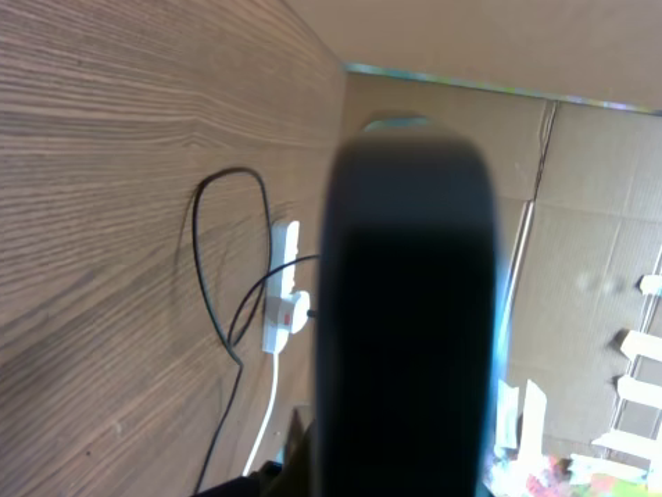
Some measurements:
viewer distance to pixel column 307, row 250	858 mm.
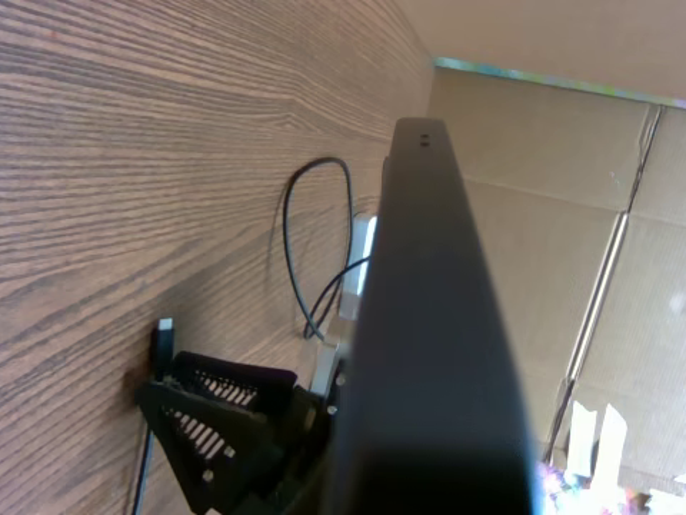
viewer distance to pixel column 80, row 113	207 mm.
